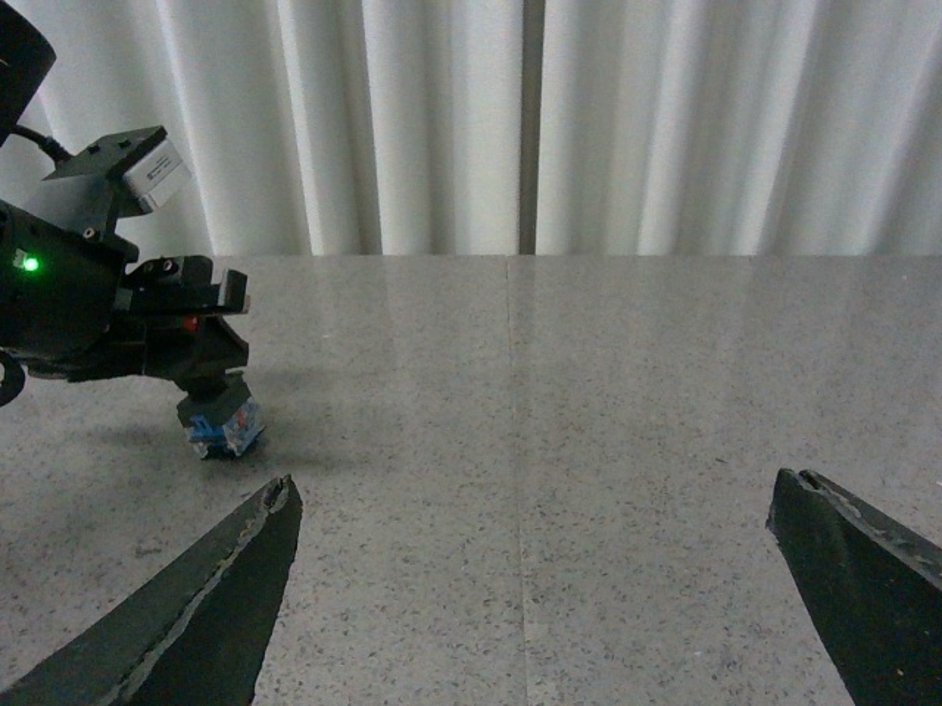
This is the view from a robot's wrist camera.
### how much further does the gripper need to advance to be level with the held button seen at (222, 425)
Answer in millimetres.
Roughly 185 mm.

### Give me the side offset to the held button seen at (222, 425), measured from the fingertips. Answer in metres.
My estimate is 0.146 m to the left.

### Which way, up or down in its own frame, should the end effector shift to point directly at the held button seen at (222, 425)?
You'd move down.

